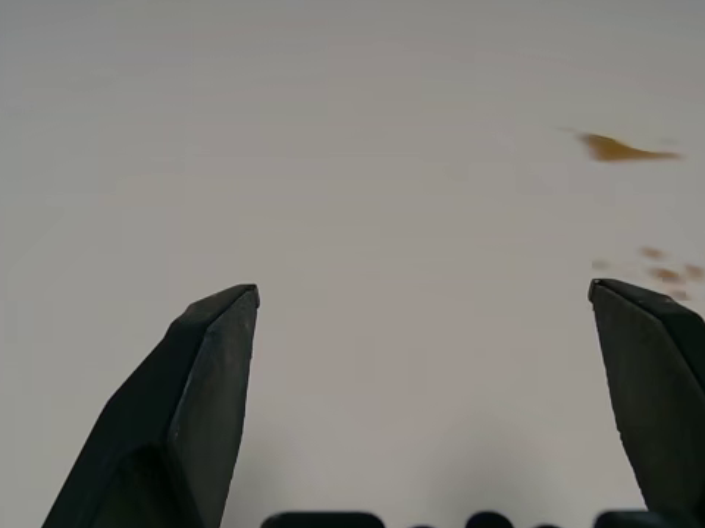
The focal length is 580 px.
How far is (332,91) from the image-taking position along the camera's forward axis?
412 millimetres

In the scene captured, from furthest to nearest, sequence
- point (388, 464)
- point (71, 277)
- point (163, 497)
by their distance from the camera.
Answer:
point (71, 277), point (388, 464), point (163, 497)

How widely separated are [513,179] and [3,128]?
0.984 ft

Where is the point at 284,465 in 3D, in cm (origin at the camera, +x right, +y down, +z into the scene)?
(-2.2, 6.6, 19.0)

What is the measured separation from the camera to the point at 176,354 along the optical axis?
0.093 meters

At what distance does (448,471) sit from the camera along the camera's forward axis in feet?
0.617

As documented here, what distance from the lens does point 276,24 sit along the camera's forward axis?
50.9 centimetres

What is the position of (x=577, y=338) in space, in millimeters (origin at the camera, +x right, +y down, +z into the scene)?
(93, 30, 234)

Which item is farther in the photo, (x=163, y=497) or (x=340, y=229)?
(x=340, y=229)

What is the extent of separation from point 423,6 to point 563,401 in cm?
45.8

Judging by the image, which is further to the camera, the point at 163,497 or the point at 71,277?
the point at 71,277

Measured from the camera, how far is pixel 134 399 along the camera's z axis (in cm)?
8.4

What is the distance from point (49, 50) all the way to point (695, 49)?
520mm

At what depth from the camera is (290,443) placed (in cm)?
19.6

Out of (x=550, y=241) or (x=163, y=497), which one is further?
(x=550, y=241)

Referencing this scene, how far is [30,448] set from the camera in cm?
19.2

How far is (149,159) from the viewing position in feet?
1.093

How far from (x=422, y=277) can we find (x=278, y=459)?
4.26 inches

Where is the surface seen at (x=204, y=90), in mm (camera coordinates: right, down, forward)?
(-100, -119, 404)

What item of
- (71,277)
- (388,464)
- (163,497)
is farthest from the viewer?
(71,277)

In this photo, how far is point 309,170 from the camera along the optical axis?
33.1cm

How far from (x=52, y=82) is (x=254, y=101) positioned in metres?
0.139

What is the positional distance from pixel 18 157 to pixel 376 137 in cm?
20.3
